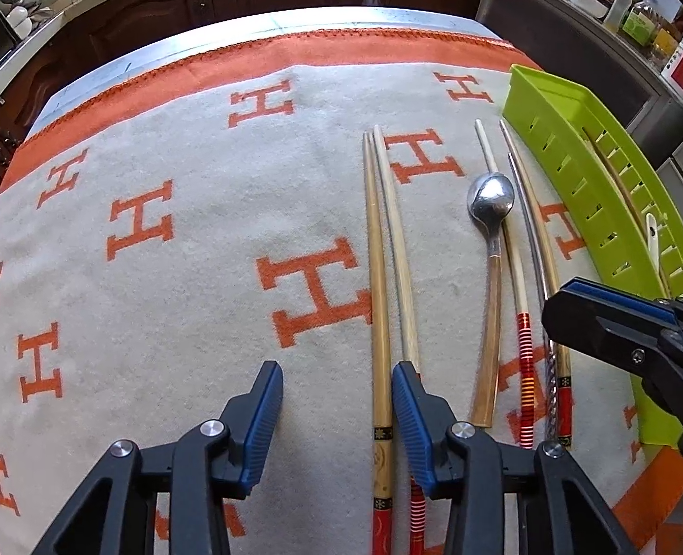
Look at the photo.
Prompt: How far does the camera sit from the steel spoon seen at x=491, y=201, in m? Number only.
Response: 0.160

Prompt: The grey blanket seen at x=181, y=263 is how far from the camera, in m? Number only.
Response: 0.143

Prompt: How much greater is the camera distance to the spot at x=225, y=140 than to the spot at x=361, y=387, in m? Number only.
Response: 0.054

Prompt: Nearer to camera: the spot at x=176, y=211, or the spot at x=515, y=471?
Response: spot at x=515, y=471

Prompt: So how far away from us is the spot at x=522, y=242 in this picture, in m? Number only.
Response: 0.162

Prompt: Distance, the grey blanket seen at x=181, y=263 to the steel spoon seen at x=491, y=201, in m? Number only.
Response: 0.170

